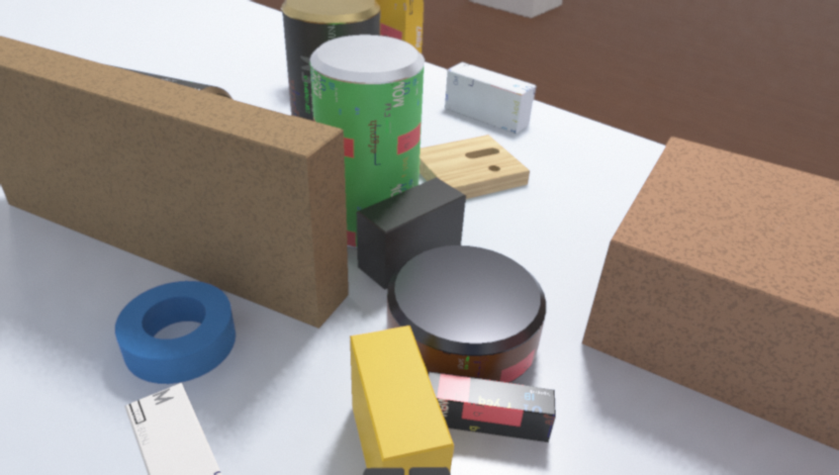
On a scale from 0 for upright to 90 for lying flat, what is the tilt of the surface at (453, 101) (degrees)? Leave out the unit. 0
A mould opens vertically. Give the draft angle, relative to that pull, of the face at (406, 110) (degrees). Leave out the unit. 0
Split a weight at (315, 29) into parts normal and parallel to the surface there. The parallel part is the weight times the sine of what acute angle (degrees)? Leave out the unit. 90
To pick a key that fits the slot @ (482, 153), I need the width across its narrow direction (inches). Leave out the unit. 0.4
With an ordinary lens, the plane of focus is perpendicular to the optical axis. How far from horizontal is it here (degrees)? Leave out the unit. 53
